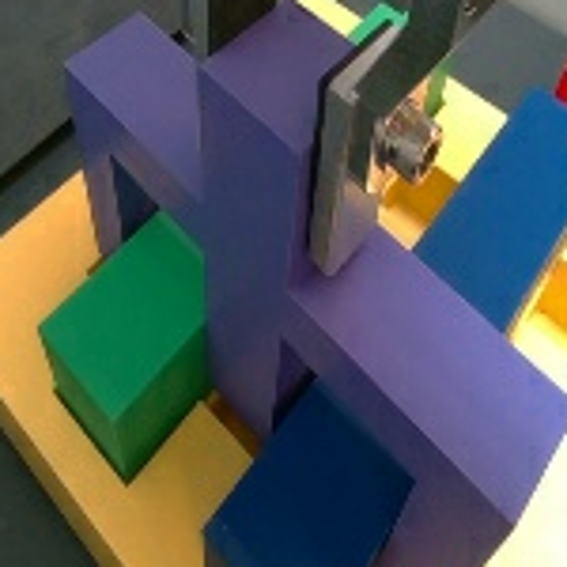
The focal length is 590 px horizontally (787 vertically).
**Distance, the long dark-blue bar seen at (515, 202) to the spot at (531, 463), in cm? Answer in JSON.**
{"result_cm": 11.1}

**Is the long dark-blue bar seen at (515, 202) located more distant from the camera compared to the green block seen at (134, 345)? Answer in JSON.**
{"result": true}

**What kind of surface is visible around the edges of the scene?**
The surface around the colored pieces is dark gray.

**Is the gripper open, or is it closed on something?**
Closed on a purple piece

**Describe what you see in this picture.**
Metal gripper jaws hold the upright part of a large purple piece, with green, blue and yellow blocks around it.

